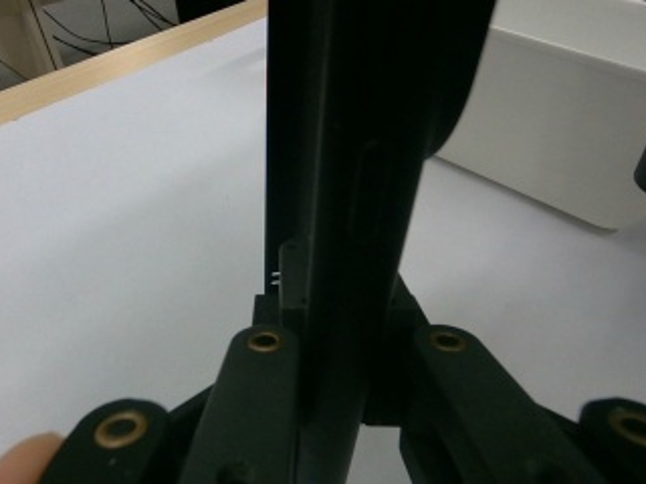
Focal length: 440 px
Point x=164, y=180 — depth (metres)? ~0.283 m.
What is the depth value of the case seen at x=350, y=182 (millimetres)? ~58 mm.
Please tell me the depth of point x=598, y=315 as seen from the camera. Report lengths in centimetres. ~23.6 cm.
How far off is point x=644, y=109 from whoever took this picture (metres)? ~0.223 m.
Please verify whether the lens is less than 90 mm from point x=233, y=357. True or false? True.
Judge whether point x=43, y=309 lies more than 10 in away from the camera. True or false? False.
